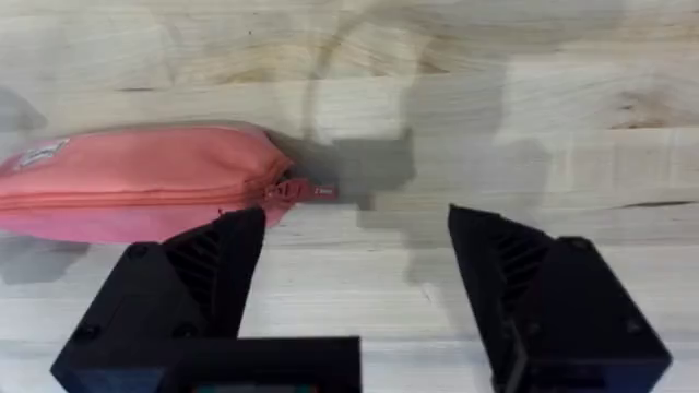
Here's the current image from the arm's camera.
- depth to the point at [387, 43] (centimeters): 28.6
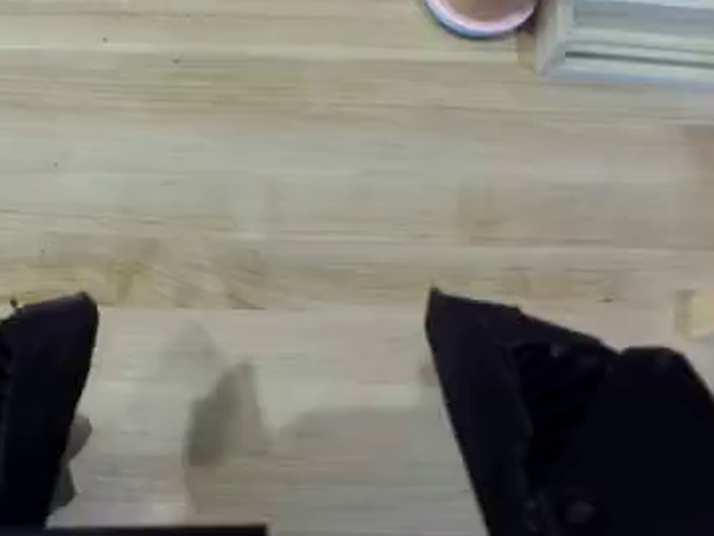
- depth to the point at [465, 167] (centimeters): 50.3
